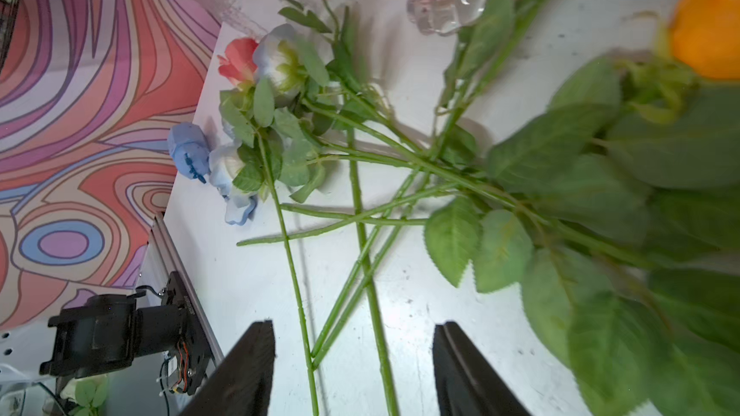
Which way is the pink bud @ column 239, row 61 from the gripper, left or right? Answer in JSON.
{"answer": "left"}
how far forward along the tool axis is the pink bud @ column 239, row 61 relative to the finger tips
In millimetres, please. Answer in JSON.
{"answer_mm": 297}
